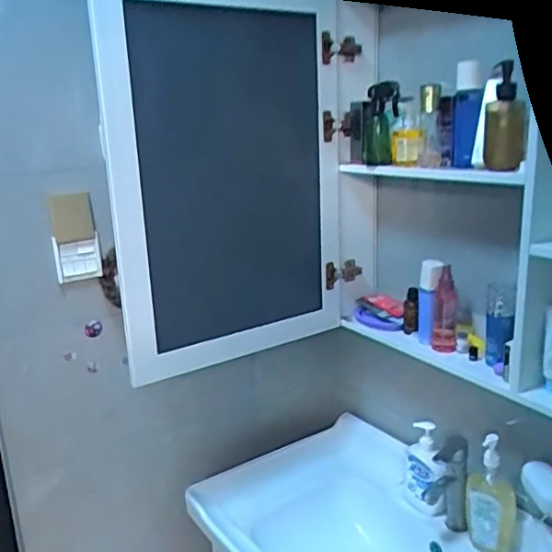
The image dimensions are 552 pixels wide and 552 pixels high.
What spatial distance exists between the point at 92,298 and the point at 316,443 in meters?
0.71

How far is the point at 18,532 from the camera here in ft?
4.66

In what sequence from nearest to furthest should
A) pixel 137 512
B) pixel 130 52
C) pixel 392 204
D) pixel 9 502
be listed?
pixel 130 52
pixel 392 204
pixel 9 502
pixel 137 512

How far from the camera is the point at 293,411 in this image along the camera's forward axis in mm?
1535

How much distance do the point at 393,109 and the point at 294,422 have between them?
2.789 ft

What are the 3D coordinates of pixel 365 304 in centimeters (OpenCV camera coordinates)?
(21.2, 6.9, 137.3)

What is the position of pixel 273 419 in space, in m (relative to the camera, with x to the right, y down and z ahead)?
(-0.006, 0.383, 1.542)

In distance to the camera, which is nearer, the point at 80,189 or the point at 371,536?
the point at 80,189

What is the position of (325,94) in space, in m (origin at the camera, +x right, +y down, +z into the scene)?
(0.107, -0.397, 1.266)

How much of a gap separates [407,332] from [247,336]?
0.34 metres

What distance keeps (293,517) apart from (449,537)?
0.36 meters

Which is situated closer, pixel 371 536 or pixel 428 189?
pixel 428 189

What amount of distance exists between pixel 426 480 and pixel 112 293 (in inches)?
31.15

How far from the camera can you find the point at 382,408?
148.7 centimetres

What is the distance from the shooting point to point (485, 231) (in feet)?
3.42

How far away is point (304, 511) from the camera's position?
4.537ft

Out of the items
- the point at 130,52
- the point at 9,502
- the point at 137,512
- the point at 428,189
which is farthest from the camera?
the point at 137,512

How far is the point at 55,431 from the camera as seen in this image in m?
1.35

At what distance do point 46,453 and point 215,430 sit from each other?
413 mm

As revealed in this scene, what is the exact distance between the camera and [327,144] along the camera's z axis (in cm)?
120.9

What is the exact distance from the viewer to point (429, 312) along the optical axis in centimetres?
117.5

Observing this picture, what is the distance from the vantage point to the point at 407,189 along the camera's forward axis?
1.22 m

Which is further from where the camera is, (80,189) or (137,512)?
(137,512)
